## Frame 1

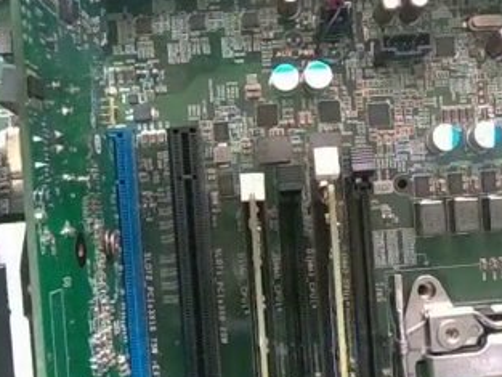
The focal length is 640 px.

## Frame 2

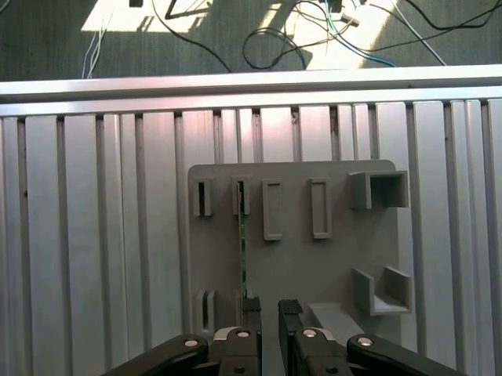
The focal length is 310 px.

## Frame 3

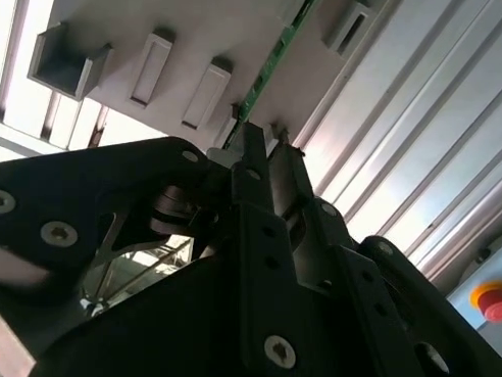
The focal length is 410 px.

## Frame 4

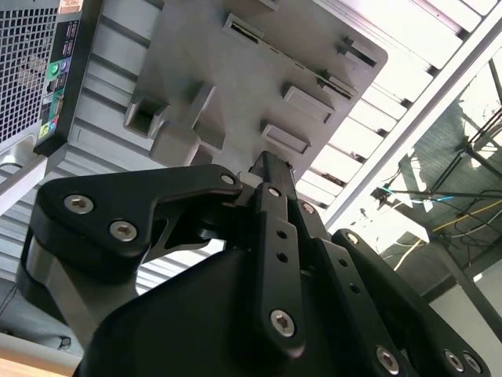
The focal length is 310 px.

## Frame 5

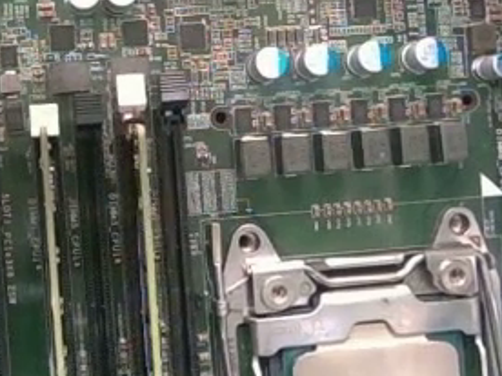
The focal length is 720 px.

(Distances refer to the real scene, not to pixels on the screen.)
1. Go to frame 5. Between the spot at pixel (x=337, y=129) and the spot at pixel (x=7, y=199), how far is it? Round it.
approx 9 cm
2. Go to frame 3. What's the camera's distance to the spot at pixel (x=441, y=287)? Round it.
Looks like 43 cm.
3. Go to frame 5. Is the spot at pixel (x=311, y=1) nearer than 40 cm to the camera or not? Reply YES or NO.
YES.
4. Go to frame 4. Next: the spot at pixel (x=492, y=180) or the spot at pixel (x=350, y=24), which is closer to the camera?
the spot at pixel (x=350, y=24)
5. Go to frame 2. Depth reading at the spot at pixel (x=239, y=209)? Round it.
About 28 cm.
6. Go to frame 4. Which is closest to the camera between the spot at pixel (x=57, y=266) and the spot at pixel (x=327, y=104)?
It's the spot at pixel (x=57, y=266).
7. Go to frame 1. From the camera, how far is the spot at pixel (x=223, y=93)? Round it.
I'd say 19 cm.
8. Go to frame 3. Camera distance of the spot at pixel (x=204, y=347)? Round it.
Roughly 7 cm.
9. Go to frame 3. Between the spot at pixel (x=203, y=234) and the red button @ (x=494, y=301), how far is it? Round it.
Straight line: 35 cm.
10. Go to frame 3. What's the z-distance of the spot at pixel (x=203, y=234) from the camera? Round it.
It's about 12 cm away.
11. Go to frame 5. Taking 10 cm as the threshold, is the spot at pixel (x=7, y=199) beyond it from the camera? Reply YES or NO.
YES.
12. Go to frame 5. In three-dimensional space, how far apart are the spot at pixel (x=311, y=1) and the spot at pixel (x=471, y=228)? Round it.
Close to 7 cm.
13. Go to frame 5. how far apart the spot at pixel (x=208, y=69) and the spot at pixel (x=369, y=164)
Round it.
Roughly 5 cm.
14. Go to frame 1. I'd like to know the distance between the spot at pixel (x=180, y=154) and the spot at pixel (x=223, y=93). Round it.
Around 2 cm, point to point.
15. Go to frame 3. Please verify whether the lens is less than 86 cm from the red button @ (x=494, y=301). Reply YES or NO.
YES.
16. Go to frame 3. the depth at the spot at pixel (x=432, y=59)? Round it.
Around 31 cm.
